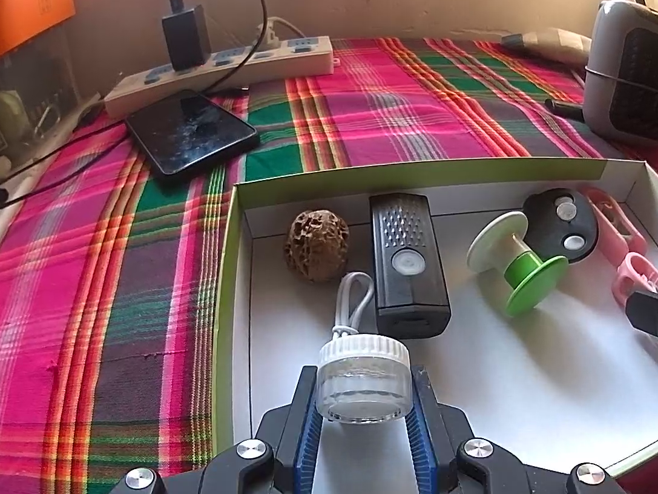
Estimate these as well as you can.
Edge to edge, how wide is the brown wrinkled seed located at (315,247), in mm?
26 mm

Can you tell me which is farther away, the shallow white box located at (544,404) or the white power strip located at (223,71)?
the white power strip

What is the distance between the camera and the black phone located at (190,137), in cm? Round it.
24 cm

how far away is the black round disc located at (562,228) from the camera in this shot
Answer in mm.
163 mm

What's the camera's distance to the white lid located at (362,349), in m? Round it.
0.10 m

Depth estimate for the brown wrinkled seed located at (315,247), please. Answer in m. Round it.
0.15 m

